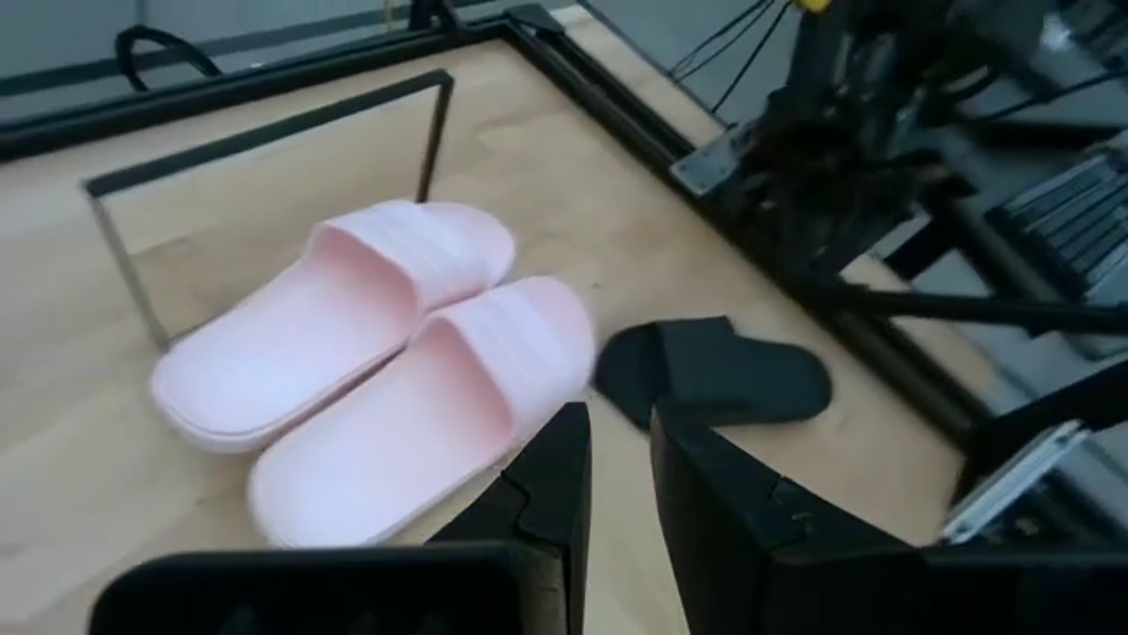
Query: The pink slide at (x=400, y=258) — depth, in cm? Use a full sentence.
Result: The estimated depth of the pink slide at (x=400, y=258) from the camera is 35.2 cm.
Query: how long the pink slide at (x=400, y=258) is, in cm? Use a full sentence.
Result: Based on the photo, the length of the pink slide at (x=400, y=258) is estimated at 24.0 cm.
